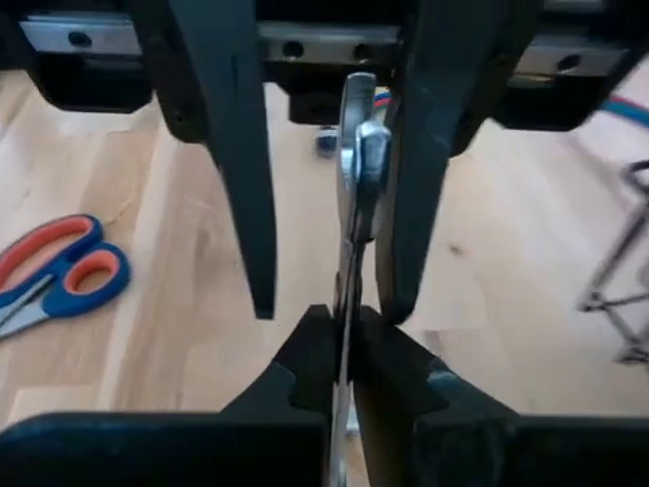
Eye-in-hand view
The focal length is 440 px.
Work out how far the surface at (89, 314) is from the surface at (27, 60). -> 16.7cm
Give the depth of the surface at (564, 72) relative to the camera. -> 14.3cm
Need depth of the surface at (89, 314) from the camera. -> 25.2cm
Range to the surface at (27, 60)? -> 12.6cm
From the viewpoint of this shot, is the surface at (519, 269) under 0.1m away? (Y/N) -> N
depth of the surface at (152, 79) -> 12.4cm
